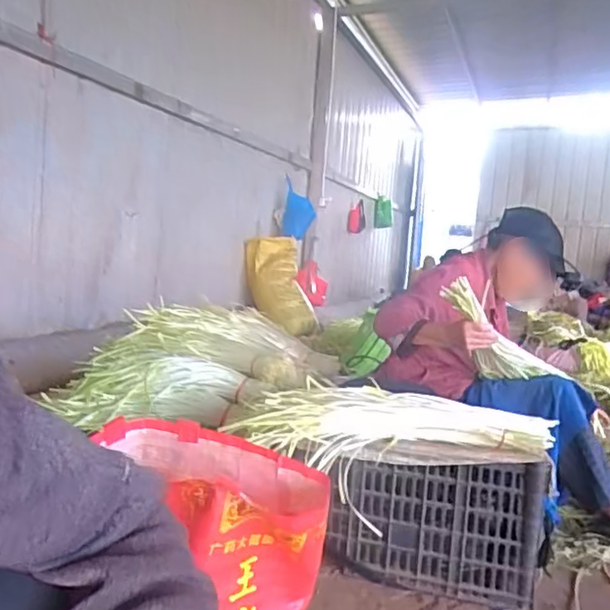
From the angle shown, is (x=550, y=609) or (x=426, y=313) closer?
(x=550, y=609)

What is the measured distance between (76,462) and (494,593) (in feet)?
3.593

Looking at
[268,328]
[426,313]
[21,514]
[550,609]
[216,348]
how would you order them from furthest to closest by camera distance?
[268,328]
[216,348]
[426,313]
[550,609]
[21,514]

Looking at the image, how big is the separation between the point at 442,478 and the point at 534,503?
0.562ft

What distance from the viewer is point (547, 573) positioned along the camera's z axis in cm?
129.9

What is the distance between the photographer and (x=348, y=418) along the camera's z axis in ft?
3.983

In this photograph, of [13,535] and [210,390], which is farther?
[210,390]

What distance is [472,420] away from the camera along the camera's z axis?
122.6 centimetres

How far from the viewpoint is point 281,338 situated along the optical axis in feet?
6.298

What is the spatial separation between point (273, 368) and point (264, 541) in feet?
2.711

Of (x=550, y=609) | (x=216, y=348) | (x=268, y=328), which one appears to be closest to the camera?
(x=550, y=609)

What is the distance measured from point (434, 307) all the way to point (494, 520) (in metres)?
0.543

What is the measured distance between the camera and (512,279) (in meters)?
1.818

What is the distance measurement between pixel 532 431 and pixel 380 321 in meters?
0.463

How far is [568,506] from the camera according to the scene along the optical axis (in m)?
1.641

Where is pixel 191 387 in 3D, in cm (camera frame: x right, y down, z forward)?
(-29.9, 21.8, 157.3)

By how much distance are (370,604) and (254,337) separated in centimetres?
92.2

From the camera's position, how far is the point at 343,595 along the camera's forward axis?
3.741 ft

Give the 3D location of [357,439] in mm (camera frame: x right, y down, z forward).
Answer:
(106, 271, 1196)

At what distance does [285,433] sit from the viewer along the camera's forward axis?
3.791 feet

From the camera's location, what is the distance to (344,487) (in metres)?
1.176

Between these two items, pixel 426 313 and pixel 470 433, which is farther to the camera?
pixel 426 313

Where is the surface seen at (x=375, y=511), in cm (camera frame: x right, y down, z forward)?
(14.4, 42.1, 121.2)
